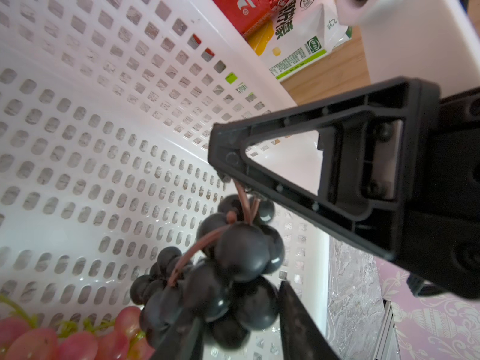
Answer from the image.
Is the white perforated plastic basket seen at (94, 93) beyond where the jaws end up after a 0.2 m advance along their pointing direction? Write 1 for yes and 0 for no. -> 0
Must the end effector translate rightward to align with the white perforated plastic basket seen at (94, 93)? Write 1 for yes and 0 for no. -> 0
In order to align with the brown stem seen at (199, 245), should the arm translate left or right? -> left
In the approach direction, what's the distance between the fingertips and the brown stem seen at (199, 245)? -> 0.006 m
